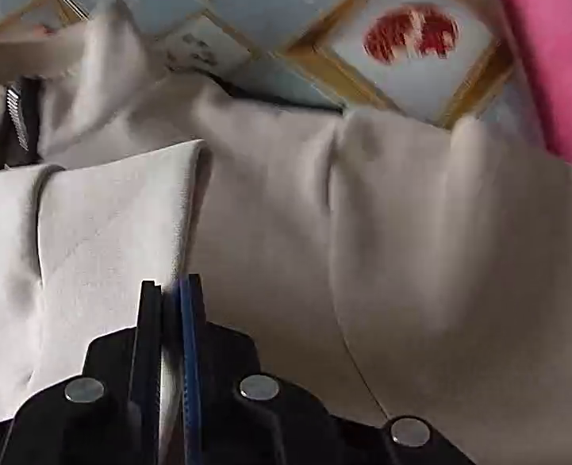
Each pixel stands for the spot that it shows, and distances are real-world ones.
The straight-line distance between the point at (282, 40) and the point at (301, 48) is 15 mm.
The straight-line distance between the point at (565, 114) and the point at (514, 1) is 99 mm.
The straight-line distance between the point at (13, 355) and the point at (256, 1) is 278 mm.
